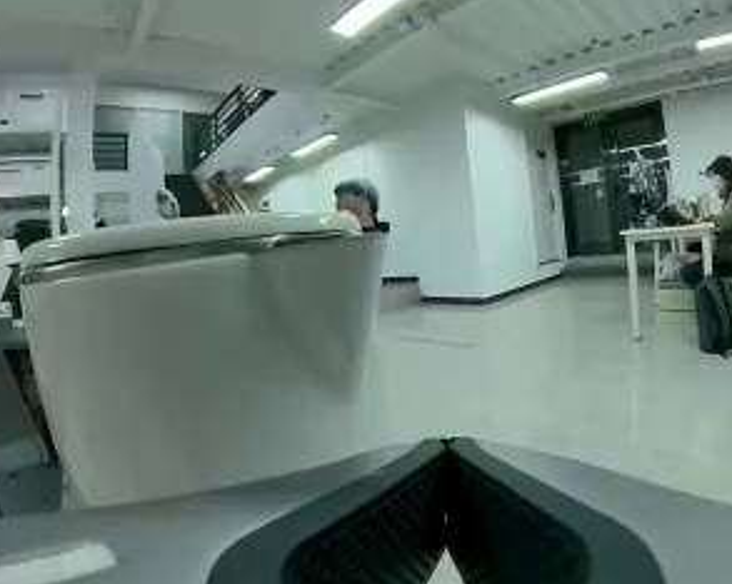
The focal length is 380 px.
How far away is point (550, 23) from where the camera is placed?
2.812m

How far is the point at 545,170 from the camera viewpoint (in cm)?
483.9

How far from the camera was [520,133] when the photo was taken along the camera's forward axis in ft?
15.062

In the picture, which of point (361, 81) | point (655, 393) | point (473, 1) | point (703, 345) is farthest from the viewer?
point (361, 81)

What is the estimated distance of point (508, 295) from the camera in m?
4.438

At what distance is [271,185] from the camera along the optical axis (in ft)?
23.539

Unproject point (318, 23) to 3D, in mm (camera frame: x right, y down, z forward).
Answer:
(-515, -2331, 2942)

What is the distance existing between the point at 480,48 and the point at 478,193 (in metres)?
1.613

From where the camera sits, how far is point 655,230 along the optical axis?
1.884m

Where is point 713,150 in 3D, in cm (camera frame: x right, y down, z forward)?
(415.1, -170.6, 319.7)

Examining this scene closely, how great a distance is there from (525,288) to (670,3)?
365.0cm

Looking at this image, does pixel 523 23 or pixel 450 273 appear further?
pixel 450 273

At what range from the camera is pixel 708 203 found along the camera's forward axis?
1.915 m

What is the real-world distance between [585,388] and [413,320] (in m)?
2.323

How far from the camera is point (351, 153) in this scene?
551.5 cm

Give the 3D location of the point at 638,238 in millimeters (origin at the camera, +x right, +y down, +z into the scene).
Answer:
(1712, -327, 1990)

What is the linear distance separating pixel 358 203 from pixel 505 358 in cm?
134.7

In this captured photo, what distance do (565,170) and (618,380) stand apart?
13.601ft

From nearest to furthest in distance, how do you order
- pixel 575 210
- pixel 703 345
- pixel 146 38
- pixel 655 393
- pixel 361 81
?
pixel 655 393 < pixel 703 345 < pixel 146 38 < pixel 361 81 < pixel 575 210

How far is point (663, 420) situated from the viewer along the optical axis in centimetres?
118.4

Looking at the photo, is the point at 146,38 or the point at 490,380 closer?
the point at 490,380

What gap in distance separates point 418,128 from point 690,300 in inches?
143.02
